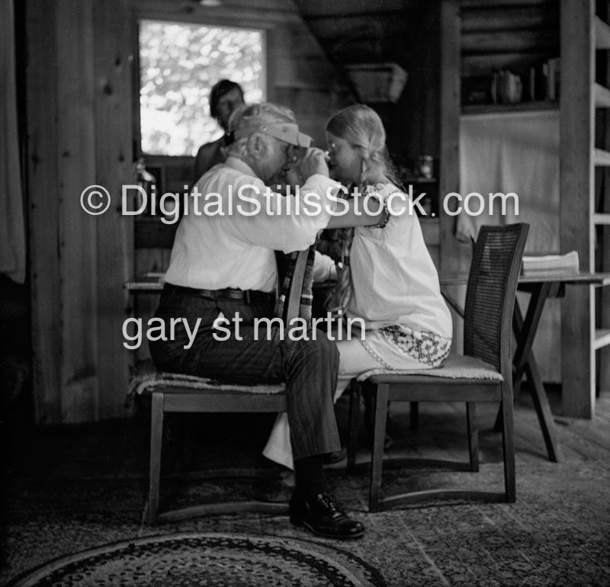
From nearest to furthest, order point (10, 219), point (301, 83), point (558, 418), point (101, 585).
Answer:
point (101, 585) < point (10, 219) < point (558, 418) < point (301, 83)

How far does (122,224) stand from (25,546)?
82.4 inches

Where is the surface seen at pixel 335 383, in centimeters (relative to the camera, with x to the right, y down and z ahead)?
(10, 28, 237)

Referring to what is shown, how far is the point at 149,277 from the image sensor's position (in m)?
3.49

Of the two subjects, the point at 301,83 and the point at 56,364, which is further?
the point at 301,83

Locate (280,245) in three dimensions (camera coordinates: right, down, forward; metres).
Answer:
(-0.07, -0.14, 2.28)

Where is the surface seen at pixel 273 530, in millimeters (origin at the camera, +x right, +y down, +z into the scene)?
(-95, 710, 2277)

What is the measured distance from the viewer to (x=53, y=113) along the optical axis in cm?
376

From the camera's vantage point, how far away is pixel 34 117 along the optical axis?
3740 mm

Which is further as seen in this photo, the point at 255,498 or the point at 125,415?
the point at 125,415

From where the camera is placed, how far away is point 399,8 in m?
5.04

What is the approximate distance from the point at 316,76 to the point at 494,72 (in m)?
1.50

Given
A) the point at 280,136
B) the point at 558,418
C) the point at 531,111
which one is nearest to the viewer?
the point at 280,136

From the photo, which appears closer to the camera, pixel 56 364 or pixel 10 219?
pixel 10 219

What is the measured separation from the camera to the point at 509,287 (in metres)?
2.57

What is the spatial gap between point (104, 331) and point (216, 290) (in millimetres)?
1749

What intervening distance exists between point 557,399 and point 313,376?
258cm

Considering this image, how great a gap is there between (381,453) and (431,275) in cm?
63

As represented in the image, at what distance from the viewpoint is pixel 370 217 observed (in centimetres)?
249

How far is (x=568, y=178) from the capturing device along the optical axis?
3.89m

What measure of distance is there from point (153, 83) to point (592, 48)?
10.4 ft

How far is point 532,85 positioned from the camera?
4.70 m

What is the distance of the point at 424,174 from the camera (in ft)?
15.3
